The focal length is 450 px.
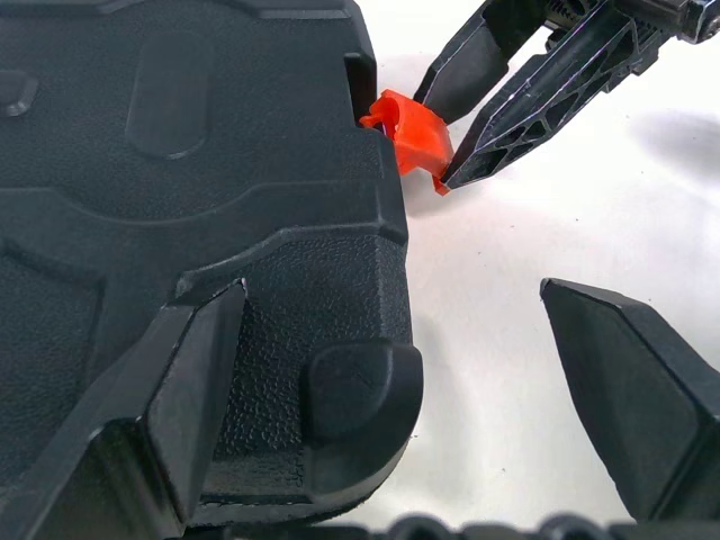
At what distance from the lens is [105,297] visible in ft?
0.328

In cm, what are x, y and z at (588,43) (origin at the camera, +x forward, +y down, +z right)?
(13.6, -7.2, 7.3)

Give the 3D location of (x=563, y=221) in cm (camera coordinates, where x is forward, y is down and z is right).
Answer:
(19.4, -2.2, 9.1)

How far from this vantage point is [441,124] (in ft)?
0.559

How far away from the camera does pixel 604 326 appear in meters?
0.081

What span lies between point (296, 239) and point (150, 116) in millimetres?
62

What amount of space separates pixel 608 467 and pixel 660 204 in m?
0.172

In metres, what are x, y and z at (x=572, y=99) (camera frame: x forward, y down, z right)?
(0.149, -0.059, 0.073)

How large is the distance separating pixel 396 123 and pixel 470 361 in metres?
0.089

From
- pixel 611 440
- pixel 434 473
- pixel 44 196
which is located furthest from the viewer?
pixel 434 473

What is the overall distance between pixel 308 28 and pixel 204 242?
0.314 ft

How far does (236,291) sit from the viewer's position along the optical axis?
3.87 inches

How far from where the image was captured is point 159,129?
0.418 ft

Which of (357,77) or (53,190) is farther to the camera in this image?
(357,77)

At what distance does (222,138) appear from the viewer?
5.04 inches

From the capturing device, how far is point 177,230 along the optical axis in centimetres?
11.1

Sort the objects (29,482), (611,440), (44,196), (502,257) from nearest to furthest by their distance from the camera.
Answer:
(29,482) → (611,440) → (44,196) → (502,257)

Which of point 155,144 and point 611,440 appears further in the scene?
point 155,144

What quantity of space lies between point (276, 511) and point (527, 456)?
0.277 ft

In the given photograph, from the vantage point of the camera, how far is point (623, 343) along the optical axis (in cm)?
7.5

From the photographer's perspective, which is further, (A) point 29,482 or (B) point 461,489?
(B) point 461,489

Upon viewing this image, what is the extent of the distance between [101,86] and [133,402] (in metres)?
0.116

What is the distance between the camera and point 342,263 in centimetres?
10.8
